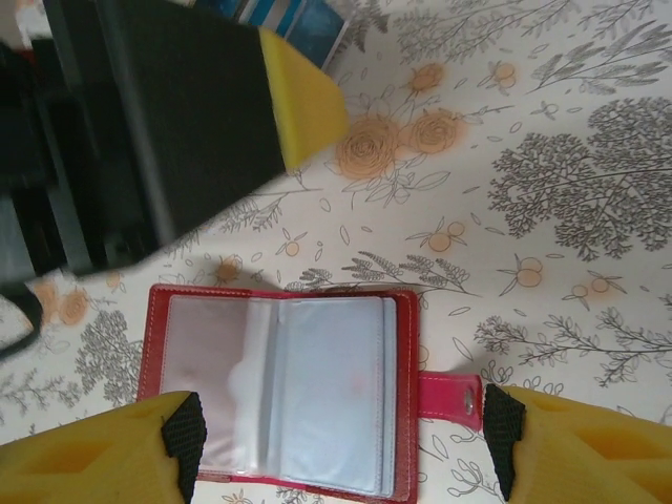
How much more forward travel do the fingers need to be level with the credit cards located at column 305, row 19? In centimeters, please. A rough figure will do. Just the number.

23

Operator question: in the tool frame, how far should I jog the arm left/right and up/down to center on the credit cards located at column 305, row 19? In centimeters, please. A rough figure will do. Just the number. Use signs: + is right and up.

(-2, 10)

